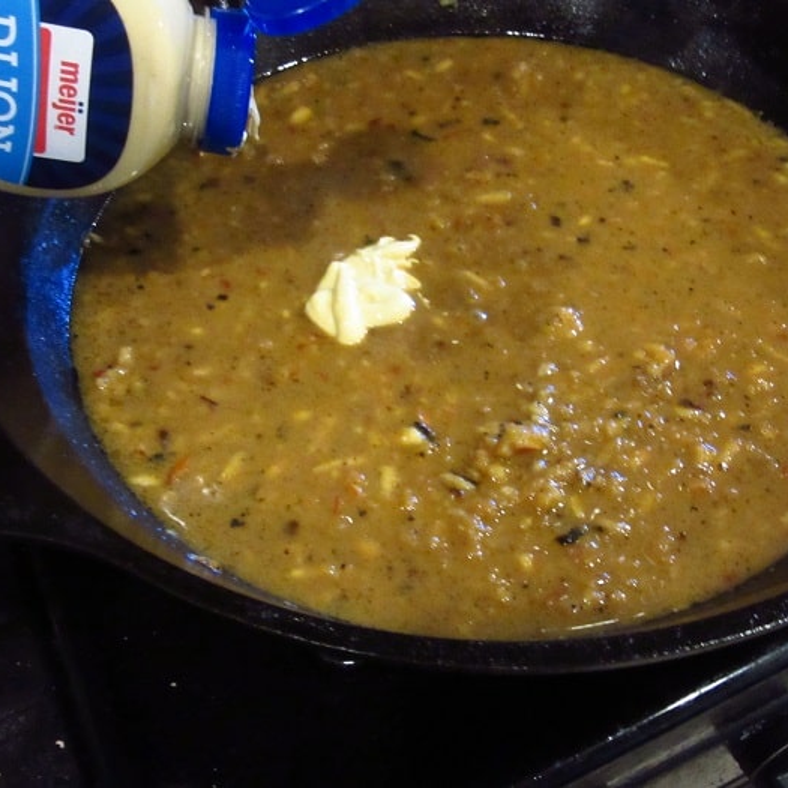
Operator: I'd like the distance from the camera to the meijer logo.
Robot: Somewhere near 466 millimeters.
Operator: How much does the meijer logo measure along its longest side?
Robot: Around 37 millimeters long.
